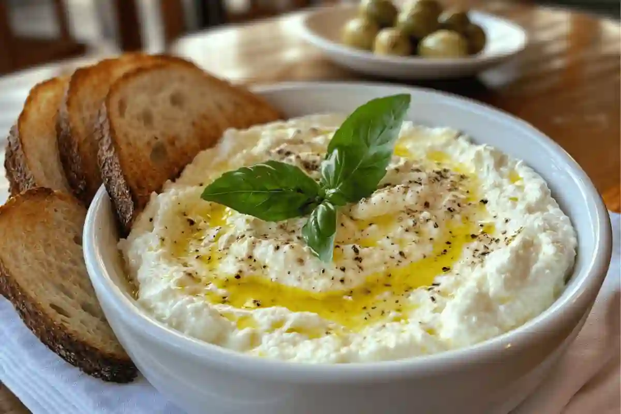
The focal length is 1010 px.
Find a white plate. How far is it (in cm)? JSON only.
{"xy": [411, 65], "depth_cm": 49.7}
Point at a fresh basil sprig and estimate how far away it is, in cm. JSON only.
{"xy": [337, 176], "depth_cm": 35.7}
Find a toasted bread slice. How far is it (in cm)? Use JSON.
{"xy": [165, 128], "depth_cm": 40.3}
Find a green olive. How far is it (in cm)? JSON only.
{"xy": [443, 45], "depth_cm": 50.9}
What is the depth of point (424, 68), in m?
0.498
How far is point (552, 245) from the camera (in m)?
0.329
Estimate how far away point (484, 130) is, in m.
0.405
